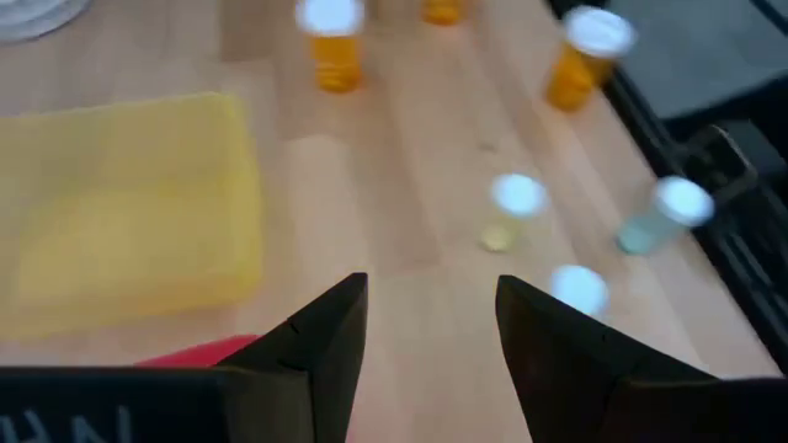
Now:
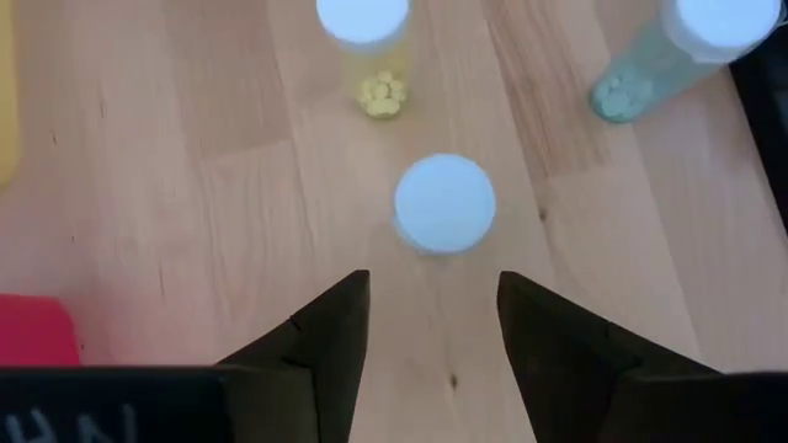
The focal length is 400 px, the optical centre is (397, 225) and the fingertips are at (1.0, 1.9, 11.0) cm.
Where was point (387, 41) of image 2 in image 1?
[529, 214]
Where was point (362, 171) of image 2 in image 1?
[488, 284]
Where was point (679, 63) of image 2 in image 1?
[668, 224]
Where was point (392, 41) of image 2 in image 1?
[532, 214]
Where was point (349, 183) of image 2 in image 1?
[480, 292]
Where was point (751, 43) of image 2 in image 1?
[704, 217]
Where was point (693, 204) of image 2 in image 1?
[691, 304]
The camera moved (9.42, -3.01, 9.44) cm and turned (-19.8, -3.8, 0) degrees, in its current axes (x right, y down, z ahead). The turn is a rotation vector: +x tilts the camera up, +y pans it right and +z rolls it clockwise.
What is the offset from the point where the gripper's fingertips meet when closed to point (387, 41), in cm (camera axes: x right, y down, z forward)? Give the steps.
In image 1: (529, 214)
Lens distortion: small
Corrected for the turn = (529, 214) rotated by (19.8, 3.8, 0) degrees = (571, 66)
Disparity in x = 571 − 387 = 184 px
Pixels from centre = 571 − 397 = 174 px
Depth = (focal length × move right − pixels from centre × move ahead) ÷ disparity = (400 × 9.42 − 174 × 9.44) ÷ 184 = (3768 − 1642.56) ÷ 184 = 2125.44 ÷ 184 = 11.6 cm
Right of the camera = (x − centre x) × depth ÷ focal length = (387 − 397) × 11.6 ÷ 400 = -0.3 cm
Down from the camera = (y − centre y) × depth ÷ focal length = (41 − 225) × 11.6 ÷ 400 = -5.3 cm
Offset = (right, down, depth) − fingertips = (-0.3, -5.3, 11.6) − (1.0, 1.9, 11.0) = (-1.3, -7.2, 0.6) cm
Between the fingers? no
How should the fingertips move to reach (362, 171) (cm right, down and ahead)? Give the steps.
In image 1: (488, 284)
Lens distortion: small
Corrected for the turn = (488, 284) rotated by (19.8, 3.8, 0) degrees = (518, 144)
Disparity in x = 518 − 362 = 156 px
Pixels from centre = 518 − 397 = 121 px
Depth = (focal length × move right − pixels from centre × move ahead) ÷ disparity = (400 × 9.42 − 121 × 9.44) ÷ 156 = (3768 − 1142.24) ÷ 156 = 2625.76 ÷ 156 = 16.8 cm
Right of the camera = (x − centre x) × depth ÷ focal length = (362 − 397) × 16.8 ÷ 400 = -1.5 cm
Down from the camera = (y − centre y) × depth ÷ focal length = (171 − 225) × 16.8 ÷ 400 = -2.3 cm
Offset = (right, down, depth) − fingertips = (-1.5, -2.3, 16.8) − (1.0, 1.9, 11.0) = (-2.5, -4.2, 5.8) cm
Between the fingers? no
